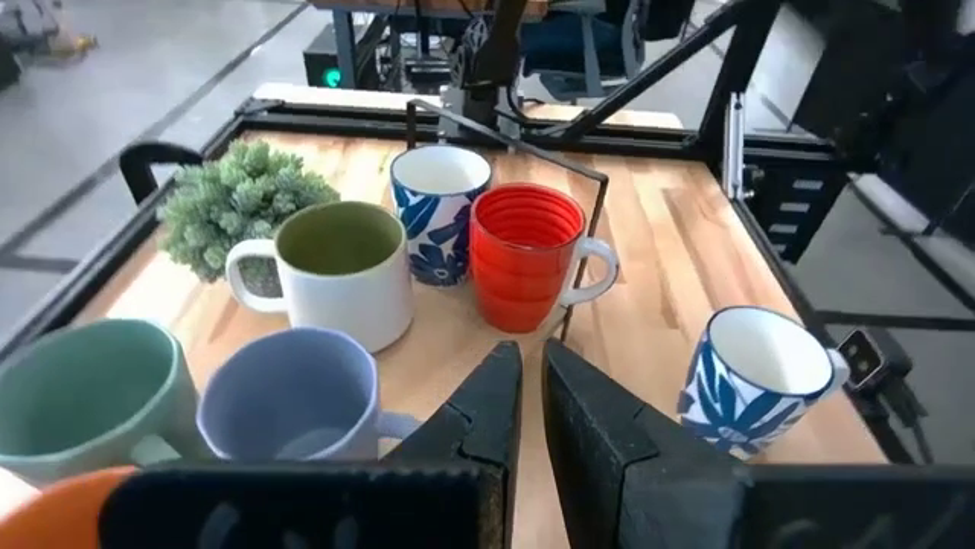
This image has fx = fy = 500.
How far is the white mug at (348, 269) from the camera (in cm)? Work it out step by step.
Real span ~ 11.9 cm
Opposite edges: (259, 239), (412, 291)
Apparent span = sqrt((412 - 259)**2 + (291 - 239)**2) = 162 px
Distance = focal length * real span / apparent span = 500 * 11.9 / 162 = 36.7 cm
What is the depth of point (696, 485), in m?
0.044
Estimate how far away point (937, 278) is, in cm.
201.9
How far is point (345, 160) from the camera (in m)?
0.716
